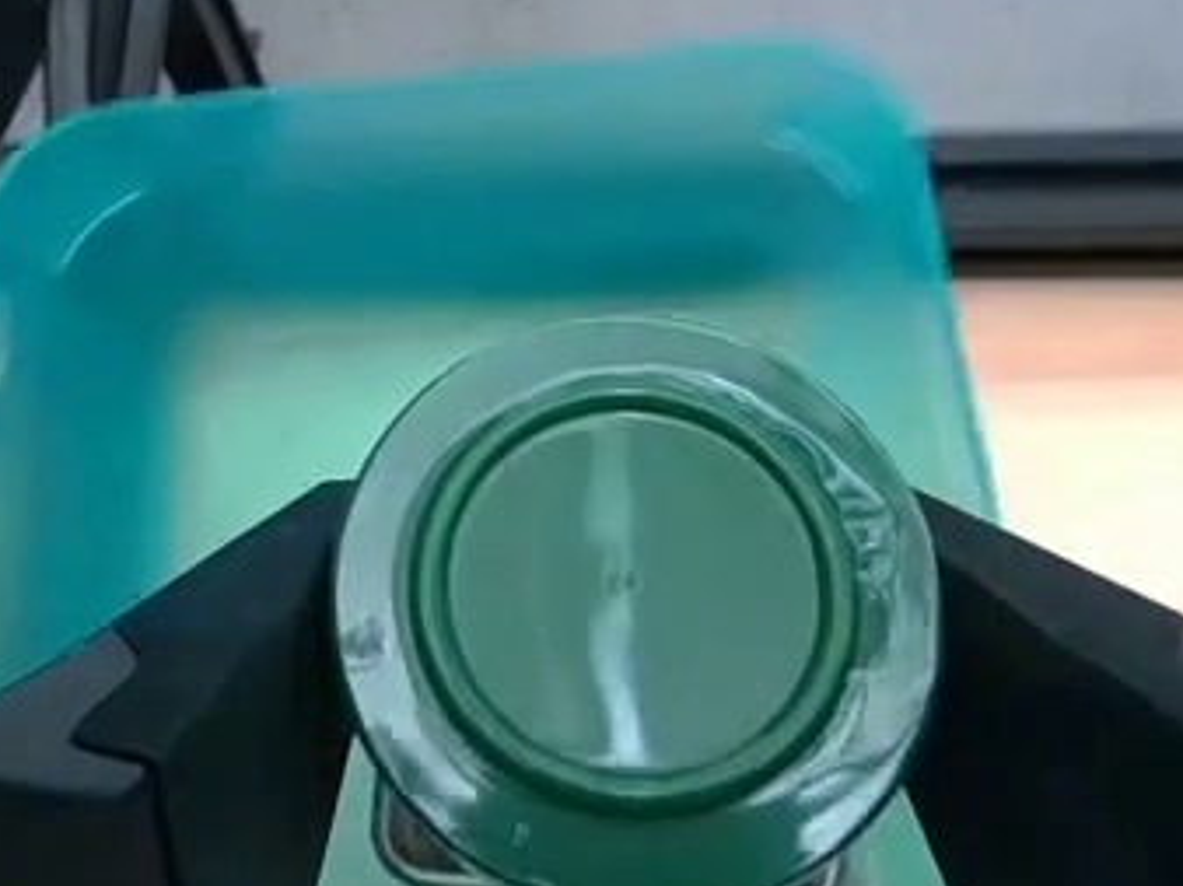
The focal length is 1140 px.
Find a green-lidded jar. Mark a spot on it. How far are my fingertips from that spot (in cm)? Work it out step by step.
Where the fingertips would meet: at (590, 542), depth ≈ 11.0 cm
Green-lidded jar: at (635, 562), depth ≈ 7.9 cm
Forward = object depth - fingertip depth = 7.9 - 11.0 = -3.1 cm
Right of the fingertips ≈ 0.0 cm
Down from the fingertips ≈ -0.4 cm
Distance = √(forward² + right² + down²) = √((-3.1)² + 0.0² + (-0.4)²) = 3.1 cm
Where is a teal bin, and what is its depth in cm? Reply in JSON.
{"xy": [253, 250], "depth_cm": 18.6}
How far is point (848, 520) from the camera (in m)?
0.08
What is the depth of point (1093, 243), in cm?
19.1
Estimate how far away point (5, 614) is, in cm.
14.8
